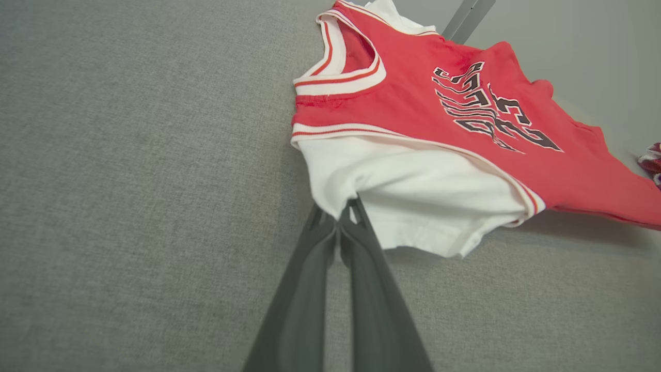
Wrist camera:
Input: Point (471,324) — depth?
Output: Roughly 0.163 meters.
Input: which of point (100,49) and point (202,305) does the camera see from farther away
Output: Point (100,49) is the more distant one.
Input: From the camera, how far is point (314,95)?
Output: Approximately 0.208 meters.
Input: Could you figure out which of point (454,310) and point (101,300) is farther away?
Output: Point (454,310) is further away.
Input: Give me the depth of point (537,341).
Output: Around 0.171 meters.
